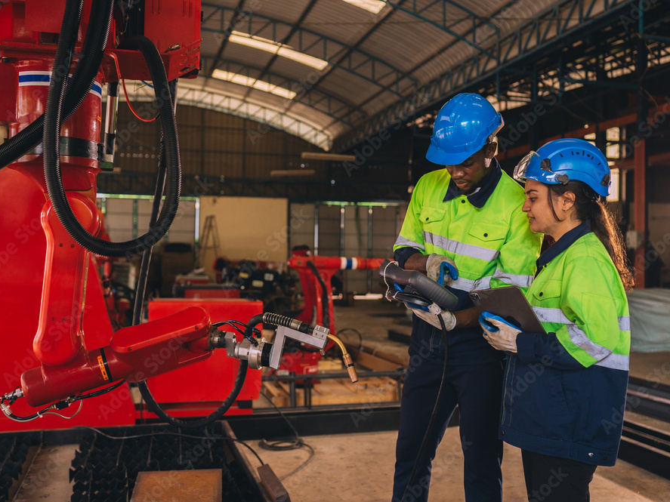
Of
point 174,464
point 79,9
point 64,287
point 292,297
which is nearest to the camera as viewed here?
point 79,9

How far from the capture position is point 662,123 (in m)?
13.5

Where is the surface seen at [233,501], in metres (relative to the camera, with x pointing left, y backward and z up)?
(0.49, -2.64, -1.20)

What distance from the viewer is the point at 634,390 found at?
570cm

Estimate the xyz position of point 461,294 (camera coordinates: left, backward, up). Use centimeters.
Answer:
(-53, -230, -18)

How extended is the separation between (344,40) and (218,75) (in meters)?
6.18

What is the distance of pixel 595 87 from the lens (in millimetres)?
14317

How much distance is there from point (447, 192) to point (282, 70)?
658 inches

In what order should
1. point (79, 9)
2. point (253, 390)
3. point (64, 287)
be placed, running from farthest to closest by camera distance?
point (253, 390), point (64, 287), point (79, 9)

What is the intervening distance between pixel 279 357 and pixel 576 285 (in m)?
1.02

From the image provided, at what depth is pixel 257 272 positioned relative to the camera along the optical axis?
10.3m

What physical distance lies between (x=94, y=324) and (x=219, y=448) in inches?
42.7

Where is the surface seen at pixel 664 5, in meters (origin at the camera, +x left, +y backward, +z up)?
(-6.20, -10.37, 4.62)

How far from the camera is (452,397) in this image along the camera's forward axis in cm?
237

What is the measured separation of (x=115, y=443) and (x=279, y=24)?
1354cm

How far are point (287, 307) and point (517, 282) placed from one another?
32.2 feet

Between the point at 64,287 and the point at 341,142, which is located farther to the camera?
the point at 341,142

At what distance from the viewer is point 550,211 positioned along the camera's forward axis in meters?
2.01

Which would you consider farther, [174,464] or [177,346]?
[174,464]

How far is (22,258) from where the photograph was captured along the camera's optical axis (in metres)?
3.17

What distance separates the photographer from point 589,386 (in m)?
1.82

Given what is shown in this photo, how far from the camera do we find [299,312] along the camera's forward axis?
7.62m

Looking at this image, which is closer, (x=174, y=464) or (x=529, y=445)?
(x=529, y=445)
